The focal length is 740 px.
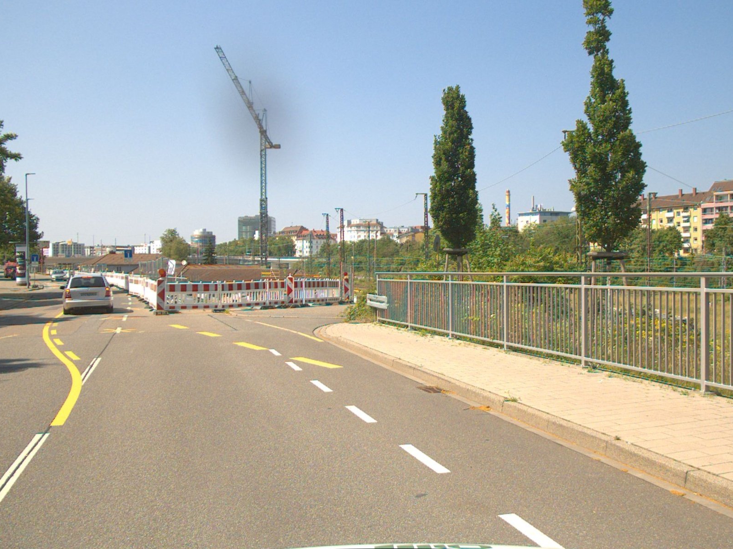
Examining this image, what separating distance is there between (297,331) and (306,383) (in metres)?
8.16

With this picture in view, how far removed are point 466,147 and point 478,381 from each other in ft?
38.0

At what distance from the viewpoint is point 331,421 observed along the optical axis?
25.3 feet

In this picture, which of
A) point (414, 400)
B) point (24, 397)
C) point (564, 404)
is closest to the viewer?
point (564, 404)

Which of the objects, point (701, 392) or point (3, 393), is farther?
point (3, 393)

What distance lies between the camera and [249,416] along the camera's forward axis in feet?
26.3

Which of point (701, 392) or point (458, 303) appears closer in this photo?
point (701, 392)

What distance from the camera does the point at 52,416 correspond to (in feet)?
27.0

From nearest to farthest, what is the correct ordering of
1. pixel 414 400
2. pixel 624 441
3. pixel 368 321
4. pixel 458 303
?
1. pixel 624 441
2. pixel 414 400
3. pixel 458 303
4. pixel 368 321

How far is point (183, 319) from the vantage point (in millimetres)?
23921

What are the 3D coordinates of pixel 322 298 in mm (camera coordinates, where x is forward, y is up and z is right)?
(32224, -970, -1898)

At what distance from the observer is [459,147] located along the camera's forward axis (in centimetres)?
2003

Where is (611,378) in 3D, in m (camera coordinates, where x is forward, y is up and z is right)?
(9.27, -1.26, 3.11)

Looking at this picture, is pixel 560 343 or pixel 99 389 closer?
pixel 99 389

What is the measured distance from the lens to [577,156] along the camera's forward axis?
13498mm

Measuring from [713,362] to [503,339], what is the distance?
211 inches

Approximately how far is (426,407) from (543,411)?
143cm

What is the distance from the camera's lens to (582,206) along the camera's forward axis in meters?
13.5

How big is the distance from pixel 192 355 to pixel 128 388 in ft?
11.5

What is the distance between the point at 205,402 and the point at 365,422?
2400 millimetres

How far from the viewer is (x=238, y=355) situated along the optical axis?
1350cm

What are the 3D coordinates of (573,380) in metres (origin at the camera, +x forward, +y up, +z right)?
(9.14, -1.26, 2.58)

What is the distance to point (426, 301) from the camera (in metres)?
16.7
